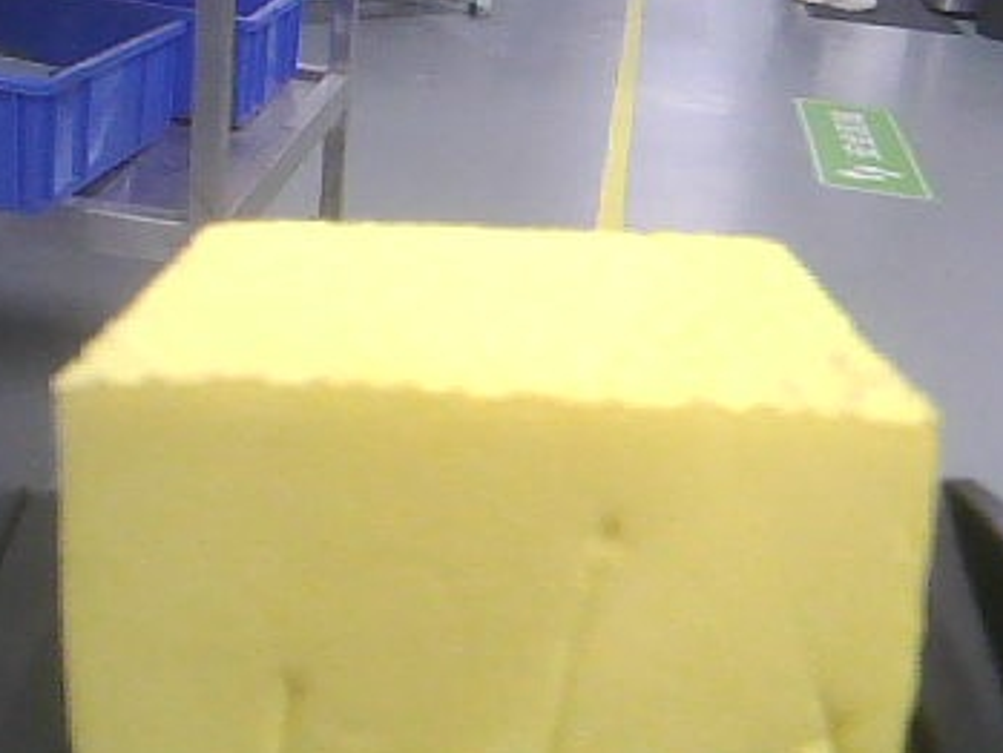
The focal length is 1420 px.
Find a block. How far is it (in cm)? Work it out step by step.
Location: (492, 533)
Endpoints: (61, 576), (926, 576)
Apparent span = 926 - 61 = 865 px
Actual span ≈ 4.7 cm
Distance = focal length × actual span / apparent span = 1420 × 4.7 / 865 = 7.7 cm
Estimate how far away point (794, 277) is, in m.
0.095
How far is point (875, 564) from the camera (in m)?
0.078
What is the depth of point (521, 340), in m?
0.078
